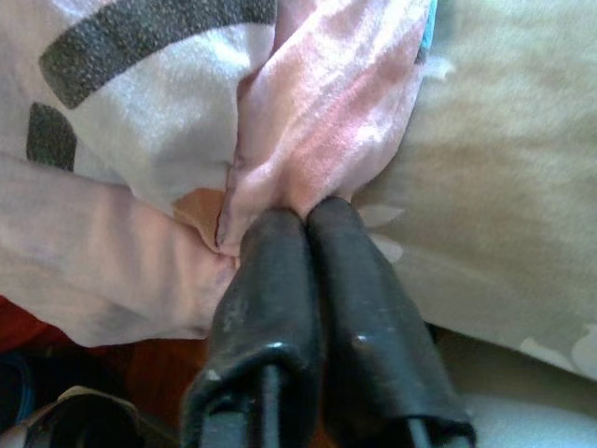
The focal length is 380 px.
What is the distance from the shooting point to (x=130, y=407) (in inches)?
14.21

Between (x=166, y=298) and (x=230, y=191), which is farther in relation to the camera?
(x=166, y=298)

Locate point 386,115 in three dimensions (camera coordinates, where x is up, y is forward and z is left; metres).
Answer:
(0.029, 0.102, -0.025)

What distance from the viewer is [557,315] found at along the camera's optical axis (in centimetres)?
11.3

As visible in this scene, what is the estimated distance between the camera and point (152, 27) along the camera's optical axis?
6.7cm

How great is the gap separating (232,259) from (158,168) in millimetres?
39

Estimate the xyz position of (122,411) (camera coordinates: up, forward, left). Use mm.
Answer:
(-176, 341, 158)

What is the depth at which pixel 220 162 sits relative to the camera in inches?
3.38

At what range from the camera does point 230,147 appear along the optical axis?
8.4 centimetres

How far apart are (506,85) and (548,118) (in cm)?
1.5

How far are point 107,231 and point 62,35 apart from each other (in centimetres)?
5.7

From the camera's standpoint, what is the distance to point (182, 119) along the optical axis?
0.243 feet

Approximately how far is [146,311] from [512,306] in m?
0.119

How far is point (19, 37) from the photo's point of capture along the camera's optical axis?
2.80 inches

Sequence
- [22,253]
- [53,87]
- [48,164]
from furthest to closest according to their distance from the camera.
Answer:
[22,253] → [48,164] → [53,87]

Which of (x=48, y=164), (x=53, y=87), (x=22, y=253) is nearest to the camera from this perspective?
(x=53, y=87)

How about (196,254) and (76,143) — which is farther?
(196,254)

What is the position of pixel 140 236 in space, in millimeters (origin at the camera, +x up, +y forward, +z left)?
(-5, 111, 46)

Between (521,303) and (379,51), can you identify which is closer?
(379,51)

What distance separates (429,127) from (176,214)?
2.94 inches

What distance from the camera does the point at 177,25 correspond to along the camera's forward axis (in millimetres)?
68

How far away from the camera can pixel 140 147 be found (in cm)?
7.5

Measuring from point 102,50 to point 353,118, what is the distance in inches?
2.12
